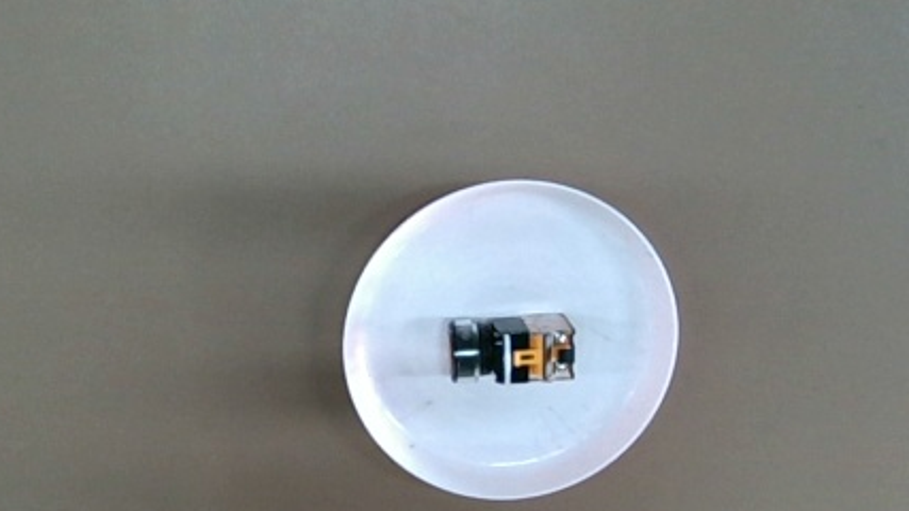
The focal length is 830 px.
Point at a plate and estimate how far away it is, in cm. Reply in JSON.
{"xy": [511, 248], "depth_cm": 45.3}
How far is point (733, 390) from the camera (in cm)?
48.6
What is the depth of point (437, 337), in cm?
47.0
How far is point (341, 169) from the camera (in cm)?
44.0
